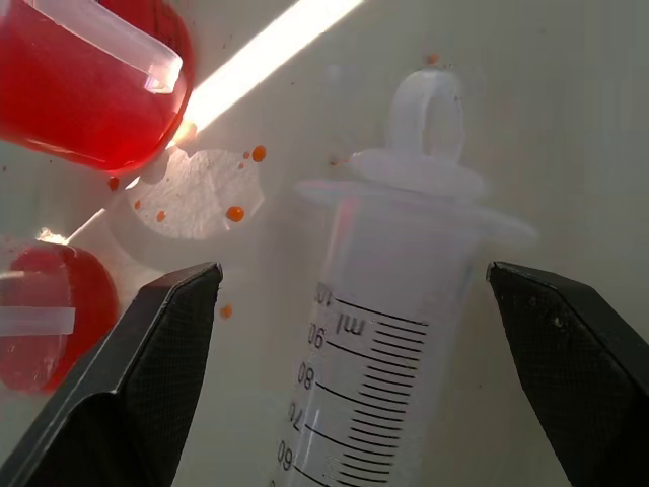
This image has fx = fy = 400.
Input: Distance of point 193,107 from camera < 120 millimetres? Return a boolean.
Output: false
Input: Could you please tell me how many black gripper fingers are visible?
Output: Two gripper fingers
Input: Point 179,101 vs point 291,234: how much deeper into the scene is the first? I need it in mm. Reply in plain English.
Output: Relative to point 291,234, point 179,101 is further back by 32 millimetres.
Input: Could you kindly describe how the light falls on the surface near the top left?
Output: A bright streak of light runs diagonally across the surface there, while the rest is dimmer.
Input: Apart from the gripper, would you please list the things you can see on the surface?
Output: A plastic syringe, red containers, orange-red droplets
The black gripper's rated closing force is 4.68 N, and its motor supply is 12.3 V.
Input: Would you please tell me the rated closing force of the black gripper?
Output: The black gripper's rated closing force is 4.68 N.
Input: How far is the barrel @ 385,303 from me, looking through this camera? I need it in mm. Reply in plain English.
Output: The camera sees the barrel @ 385,303 at a depth of 90 millimetres.
Input: depth from camera for point 215,64
I need it in mm. Reply in plain English.
Output: Looking through the camera, point 215,64 is about 169 millimetres away.
